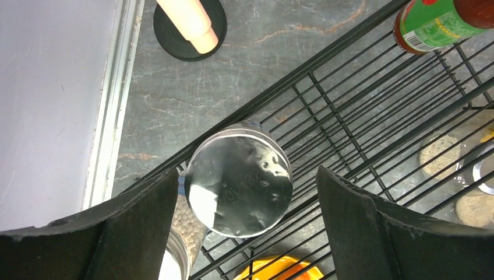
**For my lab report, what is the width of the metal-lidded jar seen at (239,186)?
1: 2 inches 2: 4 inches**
1

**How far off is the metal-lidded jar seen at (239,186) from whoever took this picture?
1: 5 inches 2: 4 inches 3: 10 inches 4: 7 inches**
1

